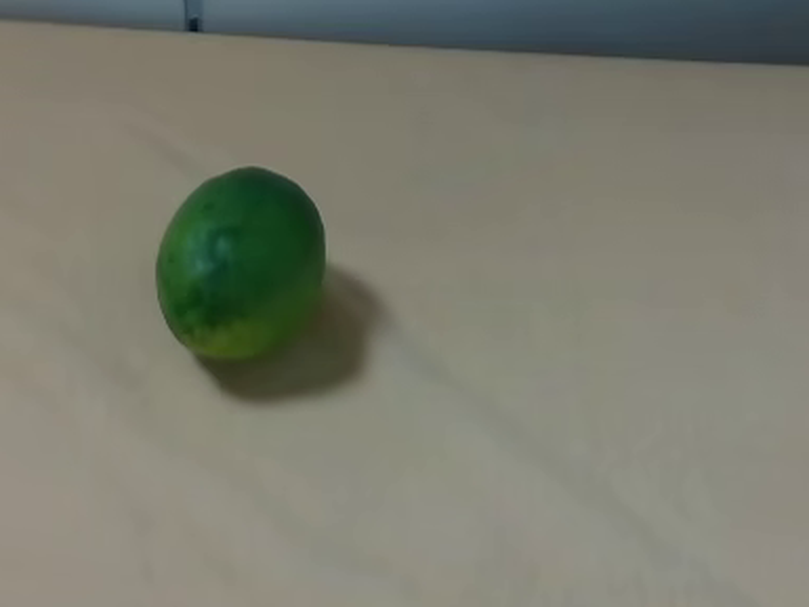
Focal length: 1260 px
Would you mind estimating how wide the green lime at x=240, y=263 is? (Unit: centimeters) Somewhere near 6.3 cm.
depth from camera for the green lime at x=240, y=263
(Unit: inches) 17.8 in from the camera.
